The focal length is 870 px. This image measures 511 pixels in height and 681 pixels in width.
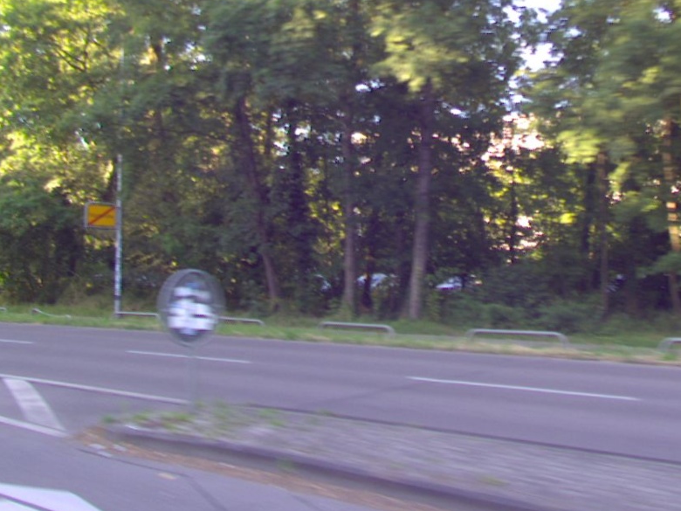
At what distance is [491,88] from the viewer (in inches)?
890

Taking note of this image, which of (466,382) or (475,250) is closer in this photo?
(466,382)

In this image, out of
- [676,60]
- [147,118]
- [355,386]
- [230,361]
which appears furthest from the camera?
[147,118]

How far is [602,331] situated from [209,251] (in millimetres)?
12322

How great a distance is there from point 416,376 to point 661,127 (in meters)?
5.94

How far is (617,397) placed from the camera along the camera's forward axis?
9375mm

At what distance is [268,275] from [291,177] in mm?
5123

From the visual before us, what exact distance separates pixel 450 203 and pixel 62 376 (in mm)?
14691

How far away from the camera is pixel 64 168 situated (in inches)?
1171

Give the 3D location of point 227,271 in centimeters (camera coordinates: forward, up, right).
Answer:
(3021, -51, -383)

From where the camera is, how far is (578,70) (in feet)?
61.3

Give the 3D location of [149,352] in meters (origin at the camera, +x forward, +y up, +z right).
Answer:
(15.82, -1.68, -3.38)

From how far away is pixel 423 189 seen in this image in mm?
21159

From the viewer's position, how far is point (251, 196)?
26144 millimetres

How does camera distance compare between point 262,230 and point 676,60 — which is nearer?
point 676,60

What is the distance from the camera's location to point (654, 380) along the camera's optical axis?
10706 millimetres

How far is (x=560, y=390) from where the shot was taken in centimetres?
1008

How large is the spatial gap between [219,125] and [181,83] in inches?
306

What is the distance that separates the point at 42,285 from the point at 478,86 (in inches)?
892

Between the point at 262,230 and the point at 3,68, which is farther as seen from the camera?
the point at 3,68

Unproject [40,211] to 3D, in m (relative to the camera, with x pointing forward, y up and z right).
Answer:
(29.38, 1.40, -9.84)

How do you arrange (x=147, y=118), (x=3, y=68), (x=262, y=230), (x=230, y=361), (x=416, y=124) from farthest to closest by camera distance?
(x=3, y=68) → (x=262, y=230) → (x=416, y=124) → (x=147, y=118) → (x=230, y=361)

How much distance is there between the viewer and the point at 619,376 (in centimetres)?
1122
